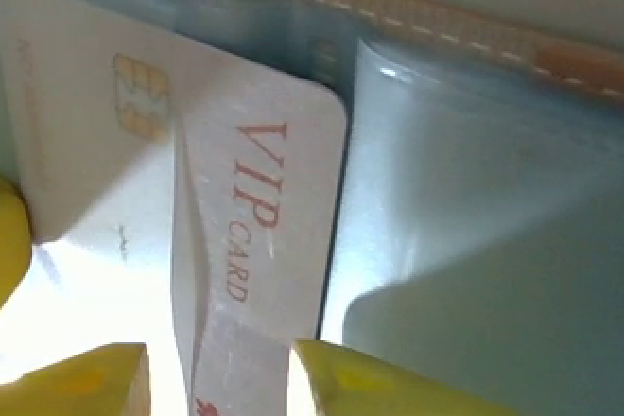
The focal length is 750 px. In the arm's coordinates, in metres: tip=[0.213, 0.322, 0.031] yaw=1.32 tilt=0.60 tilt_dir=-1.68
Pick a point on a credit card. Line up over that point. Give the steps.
Credit card: pixel (178, 173)
Spot straight below the gripper: (274, 313)
Offset right in the picture ≈ -0.016 m
Offset up in the picture ≈ 0.018 m
Picture right, in the arm's axes = (cos(yaw), sin(yaw)) = (cos(1.32), sin(1.32)) = (0.248, 0.969)
Picture up, in the arm's axes = (-sin(yaw), cos(yaw)) = (-0.969, 0.248)
Move = offset right · picture right + offset up · picture up = -0.016 · (0.248, 0.969) + 0.018 · (-0.969, 0.248) = (-0.021, -0.011) m
Goal = tip + move = (0.213, 0.322) + (-0.021, -0.011) = (0.192, 0.311) m
Distance to move = √((-0.021)² + (-0.011)²) = 0.024 m
Lined up before moving (within 0.02 m)? 0.024 ≥ 0.02, so no
